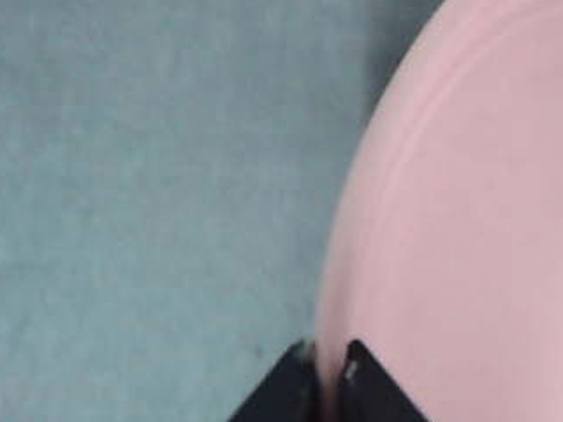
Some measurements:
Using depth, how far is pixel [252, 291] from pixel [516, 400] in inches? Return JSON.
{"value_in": 10.7}
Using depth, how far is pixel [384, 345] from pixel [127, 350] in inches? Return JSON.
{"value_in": 12.5}
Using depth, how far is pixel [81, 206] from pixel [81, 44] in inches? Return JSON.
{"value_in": 3.8}
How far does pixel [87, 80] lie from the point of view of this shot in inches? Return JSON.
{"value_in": 18.5}
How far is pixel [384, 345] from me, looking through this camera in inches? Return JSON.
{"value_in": 5.7}
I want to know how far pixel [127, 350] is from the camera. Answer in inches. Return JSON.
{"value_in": 17.4}
